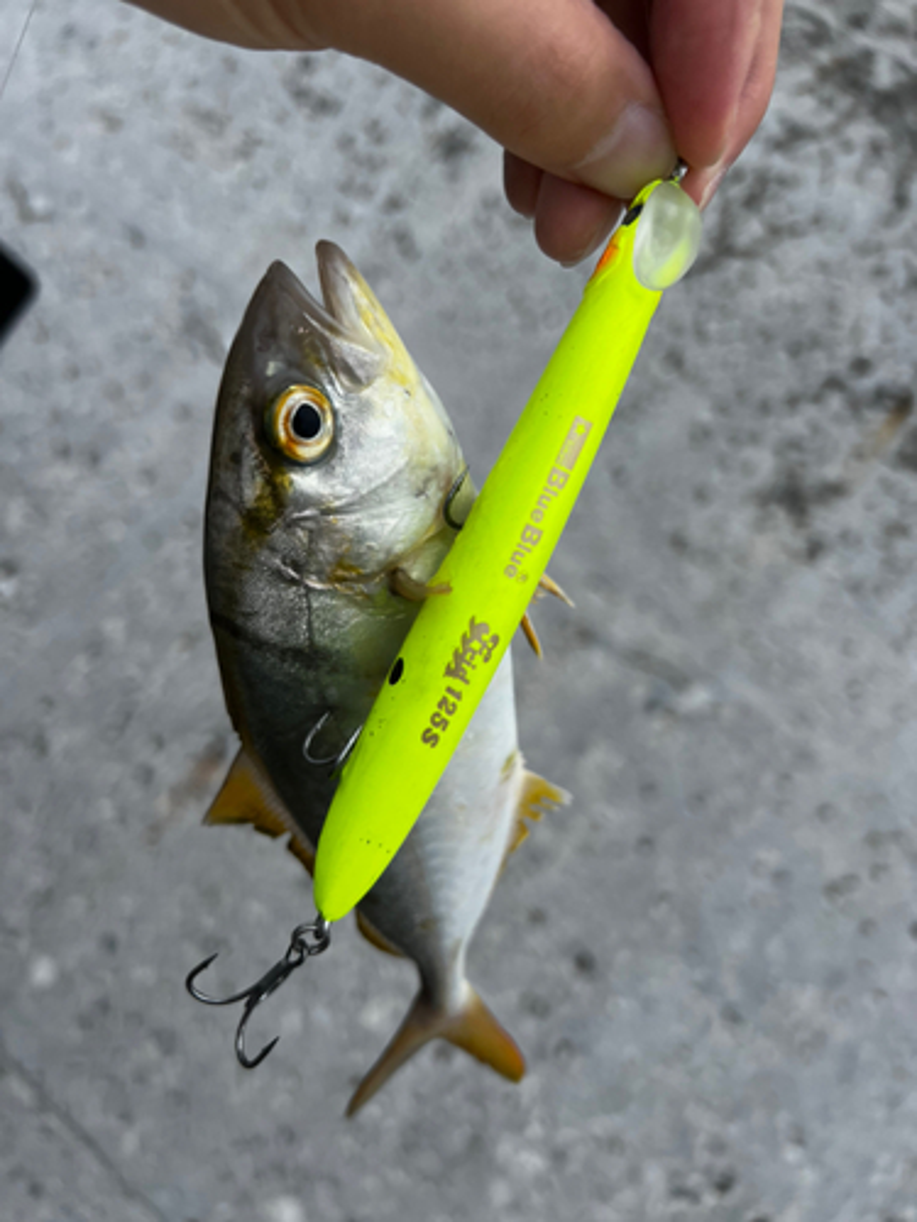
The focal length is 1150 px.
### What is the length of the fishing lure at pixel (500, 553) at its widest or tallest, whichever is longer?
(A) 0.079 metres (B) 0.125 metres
B

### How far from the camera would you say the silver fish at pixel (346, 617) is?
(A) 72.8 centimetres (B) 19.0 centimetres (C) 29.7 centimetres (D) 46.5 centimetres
B

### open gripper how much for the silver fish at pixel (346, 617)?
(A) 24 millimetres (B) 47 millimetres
B

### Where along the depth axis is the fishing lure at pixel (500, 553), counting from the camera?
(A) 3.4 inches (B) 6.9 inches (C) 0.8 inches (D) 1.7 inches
B

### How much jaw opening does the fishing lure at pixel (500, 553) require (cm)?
1.4 centimetres

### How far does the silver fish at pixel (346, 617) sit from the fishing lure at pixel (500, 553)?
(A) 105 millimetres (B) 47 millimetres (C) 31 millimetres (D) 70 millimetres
C

